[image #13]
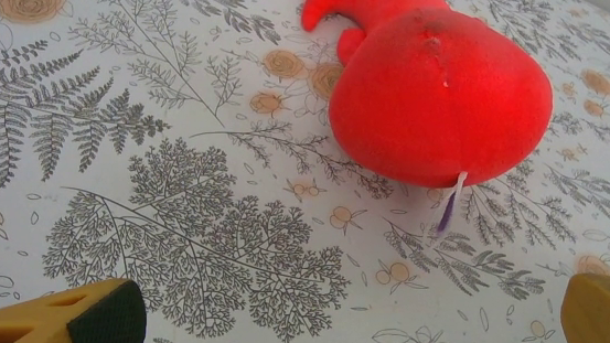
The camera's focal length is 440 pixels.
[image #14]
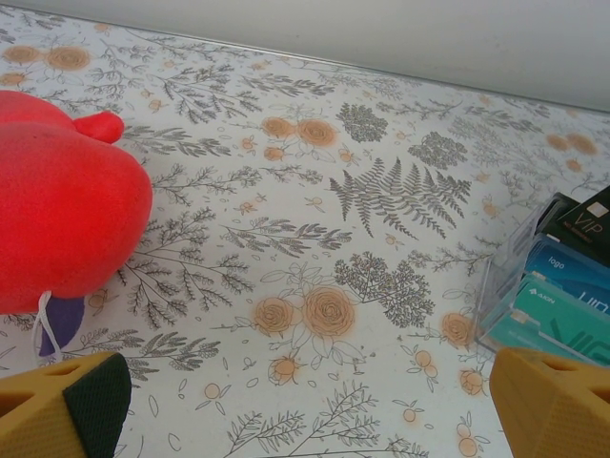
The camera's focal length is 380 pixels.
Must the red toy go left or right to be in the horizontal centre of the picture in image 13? Left.
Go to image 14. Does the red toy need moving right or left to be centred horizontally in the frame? Right.
